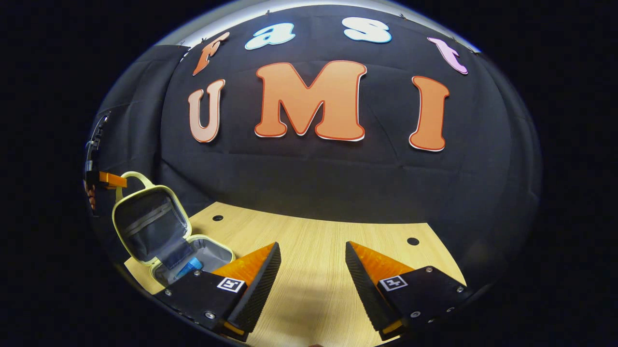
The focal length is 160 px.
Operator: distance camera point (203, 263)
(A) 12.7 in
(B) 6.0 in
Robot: A
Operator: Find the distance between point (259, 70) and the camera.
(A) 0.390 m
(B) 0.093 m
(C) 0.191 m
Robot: A
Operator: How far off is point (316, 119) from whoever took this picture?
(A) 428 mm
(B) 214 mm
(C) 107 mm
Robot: A
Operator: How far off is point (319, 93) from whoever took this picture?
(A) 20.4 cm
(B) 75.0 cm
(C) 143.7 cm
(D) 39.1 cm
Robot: D
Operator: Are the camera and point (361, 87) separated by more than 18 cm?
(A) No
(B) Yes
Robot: B
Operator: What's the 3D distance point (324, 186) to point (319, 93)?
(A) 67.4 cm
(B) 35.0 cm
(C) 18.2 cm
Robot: B
